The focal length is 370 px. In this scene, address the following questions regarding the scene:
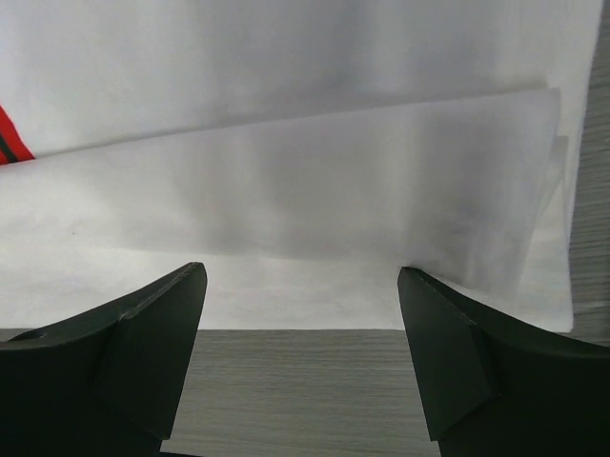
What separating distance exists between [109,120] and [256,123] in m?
0.064

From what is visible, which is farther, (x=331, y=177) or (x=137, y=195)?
(x=137, y=195)

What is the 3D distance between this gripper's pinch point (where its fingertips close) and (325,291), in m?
0.031

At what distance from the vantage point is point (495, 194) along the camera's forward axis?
129 millimetres

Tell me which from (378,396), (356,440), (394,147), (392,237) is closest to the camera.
(394,147)

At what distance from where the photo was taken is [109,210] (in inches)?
6.74

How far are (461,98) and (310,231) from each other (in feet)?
0.249

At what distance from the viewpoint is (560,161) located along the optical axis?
4.79 inches

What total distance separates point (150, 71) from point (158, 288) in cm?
8.2

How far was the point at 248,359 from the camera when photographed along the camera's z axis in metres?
0.221

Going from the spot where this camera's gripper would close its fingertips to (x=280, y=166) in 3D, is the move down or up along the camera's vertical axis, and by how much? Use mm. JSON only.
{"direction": "up", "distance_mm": 42}

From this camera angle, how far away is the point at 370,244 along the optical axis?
156 mm

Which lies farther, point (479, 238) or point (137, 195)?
point (137, 195)

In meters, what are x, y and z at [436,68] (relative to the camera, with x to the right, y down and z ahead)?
(0.041, -0.050, 0.116)

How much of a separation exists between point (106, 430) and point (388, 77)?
0.123 m

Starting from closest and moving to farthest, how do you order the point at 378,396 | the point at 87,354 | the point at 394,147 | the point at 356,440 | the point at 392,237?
1. the point at 87,354
2. the point at 394,147
3. the point at 392,237
4. the point at 378,396
5. the point at 356,440

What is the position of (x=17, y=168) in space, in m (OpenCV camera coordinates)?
(-0.133, -0.028, 0.170)

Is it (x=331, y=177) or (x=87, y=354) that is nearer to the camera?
(x=87, y=354)

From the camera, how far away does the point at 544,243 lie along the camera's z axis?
0.450 ft

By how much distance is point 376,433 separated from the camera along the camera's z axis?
0.231 metres

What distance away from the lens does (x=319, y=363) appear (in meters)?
0.207

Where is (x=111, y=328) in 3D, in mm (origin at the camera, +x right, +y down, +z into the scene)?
(-42, 22, 80)

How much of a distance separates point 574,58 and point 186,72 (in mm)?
124

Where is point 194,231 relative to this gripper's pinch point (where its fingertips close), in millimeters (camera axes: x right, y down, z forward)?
(-48, -16, 21)

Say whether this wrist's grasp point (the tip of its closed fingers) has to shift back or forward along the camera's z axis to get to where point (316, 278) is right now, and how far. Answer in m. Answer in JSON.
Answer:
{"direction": "forward", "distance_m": 0.023}

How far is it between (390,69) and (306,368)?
0.535 feet

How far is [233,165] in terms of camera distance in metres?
0.147
